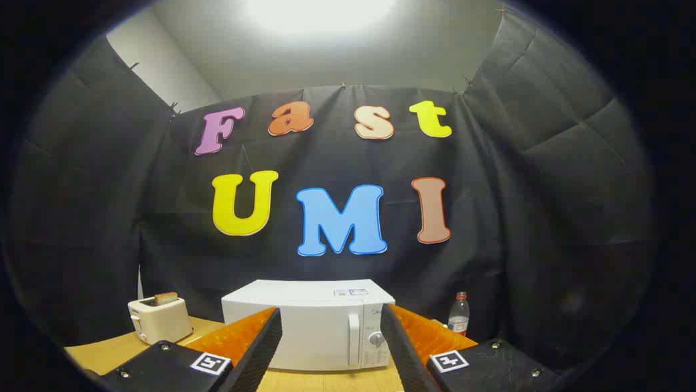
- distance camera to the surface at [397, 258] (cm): 78
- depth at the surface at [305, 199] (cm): 86
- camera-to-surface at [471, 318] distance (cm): 65
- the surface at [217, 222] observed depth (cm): 80
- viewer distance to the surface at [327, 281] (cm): 66
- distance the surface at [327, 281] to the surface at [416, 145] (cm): 76
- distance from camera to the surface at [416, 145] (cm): 96
